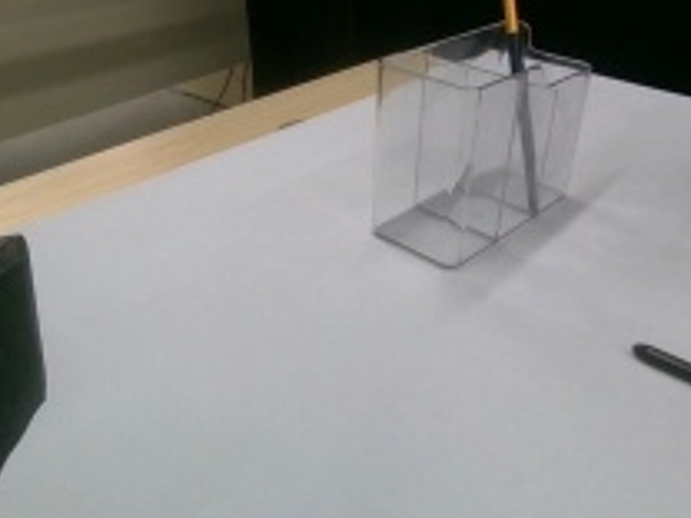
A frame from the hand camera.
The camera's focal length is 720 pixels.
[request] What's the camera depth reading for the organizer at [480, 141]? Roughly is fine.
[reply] It's about 0.35 m away.
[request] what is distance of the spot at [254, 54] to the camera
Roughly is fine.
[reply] It's 1.49 m away.
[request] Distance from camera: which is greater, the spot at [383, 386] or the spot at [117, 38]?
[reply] The spot at [117, 38] is the farther one.
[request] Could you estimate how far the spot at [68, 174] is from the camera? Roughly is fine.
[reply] It's about 0.51 m away.
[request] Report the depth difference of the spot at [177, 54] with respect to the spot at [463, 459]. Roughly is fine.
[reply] It's 1.53 m deeper.
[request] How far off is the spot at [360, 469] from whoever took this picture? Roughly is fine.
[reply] Somewhere near 0.27 m.
